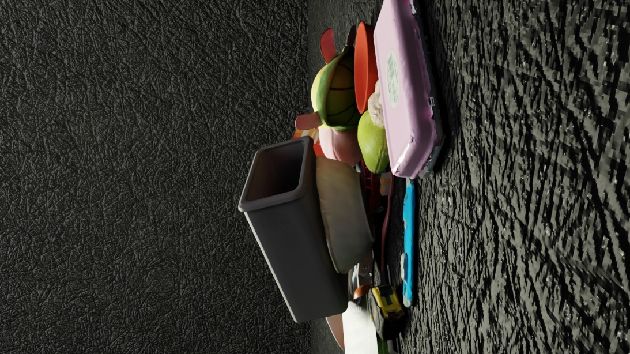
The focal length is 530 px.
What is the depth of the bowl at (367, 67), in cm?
73.2
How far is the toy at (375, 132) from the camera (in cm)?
67.3
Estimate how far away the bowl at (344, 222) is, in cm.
82.3
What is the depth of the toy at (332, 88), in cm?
87.6
